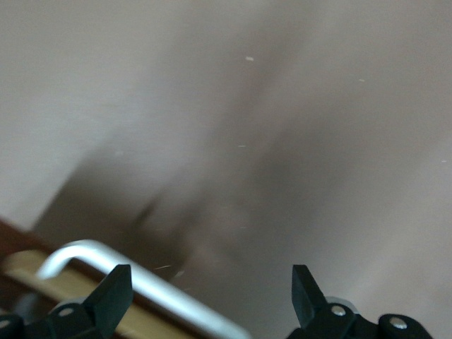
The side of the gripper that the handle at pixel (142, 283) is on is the left.
